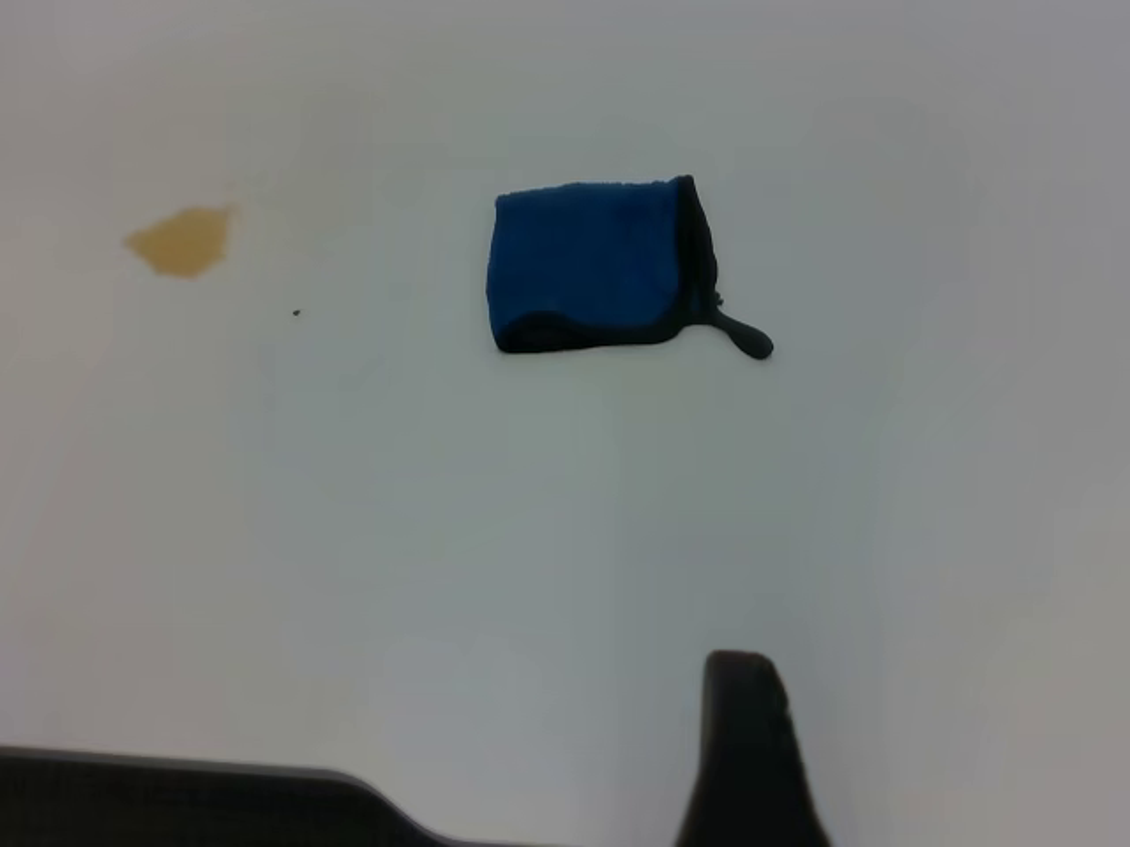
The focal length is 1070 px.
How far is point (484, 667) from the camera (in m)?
0.490
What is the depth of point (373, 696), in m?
0.487
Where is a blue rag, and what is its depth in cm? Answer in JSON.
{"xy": [590, 265], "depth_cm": 59.2}
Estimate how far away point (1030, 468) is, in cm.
53.3
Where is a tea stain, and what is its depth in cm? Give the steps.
Position in the image: (184, 242)
Edges: (146, 263), (228, 225)
Size in pixels = √((228 − 146)² + (263 − 225)²) = 90 px
True size ≈ 5.1 cm
Depth = focal length × true size / size in pixels = 1070 × 5.1 / 90 = 60.6 cm
